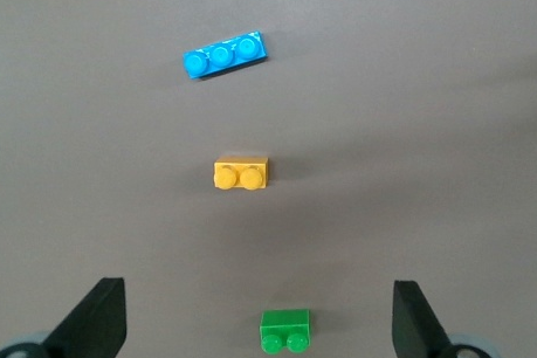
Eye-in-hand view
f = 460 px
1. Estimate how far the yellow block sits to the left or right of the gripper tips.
49 mm left
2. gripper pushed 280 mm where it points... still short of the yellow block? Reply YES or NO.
YES
